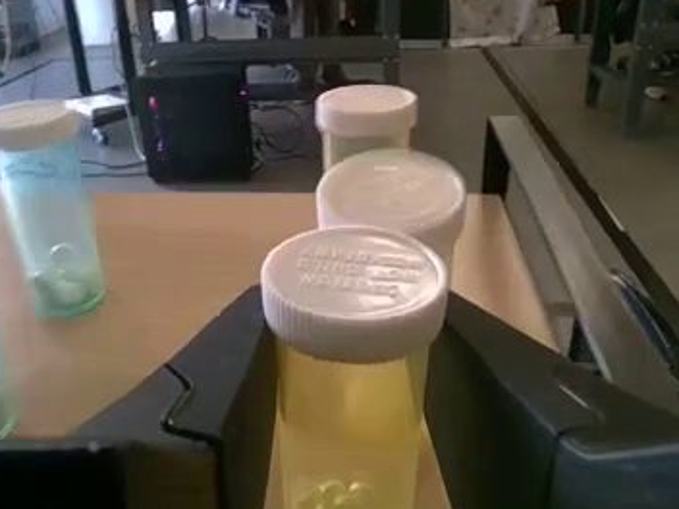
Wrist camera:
**Question:** Splitting the image down the middle, would the right piece hold more or less of the bottle at column 26, row 130 than the left piece? Return JSON.
**Answer:** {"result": "less"}

**Question:** First claim: the bottle at column 26, row 130 is nearer the camera than the white cap at column 352, row 278. Second claim: the white cap at column 352, row 278 is nearer the camera than the bottle at column 26, row 130. Which is true, the first claim or the second claim? Return JSON.
**Answer:** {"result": "the second claim"}

**Question:** If we keep only the pixel columns to the left of the bottle at column 26, row 130's center, is the white cap at column 352, row 278's center kept? Return JSON.
**Answer:** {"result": "no"}

**Question:** Assuming the bottle at column 26, row 130 and the white cap at column 352, row 278 were identical in real size, which would cover more pixels, the white cap at column 352, row 278 or the bottle at column 26, row 130? Return JSON.
**Answer:** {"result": "the white cap"}

